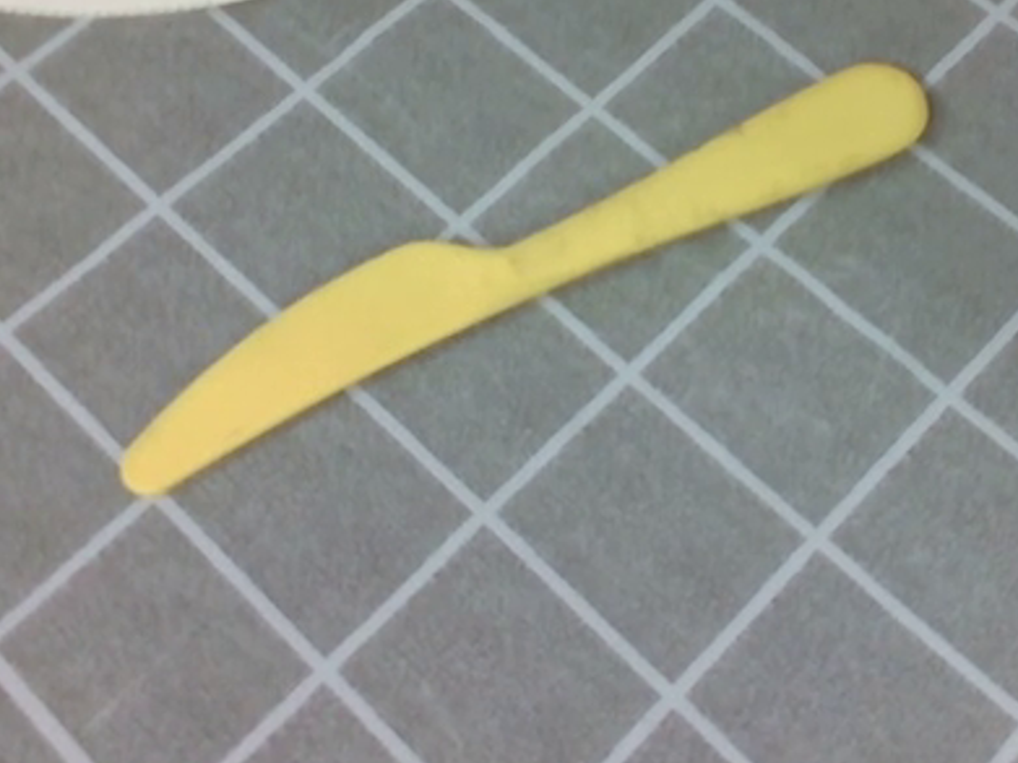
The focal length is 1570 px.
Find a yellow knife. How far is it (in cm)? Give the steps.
Pixel: (415, 295)
Edge pixels: (142, 433), (913, 78)
Size in pixels = √((913 − 142)² + (433 − 78)²) = 849 px
True size ≈ 17.3 cm
Distance = focal length × true size / size in pixels = 1570 × 17.3 / 849 = 32.0 cm
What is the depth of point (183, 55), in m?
0.351
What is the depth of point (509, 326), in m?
0.319
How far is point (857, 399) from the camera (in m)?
0.311
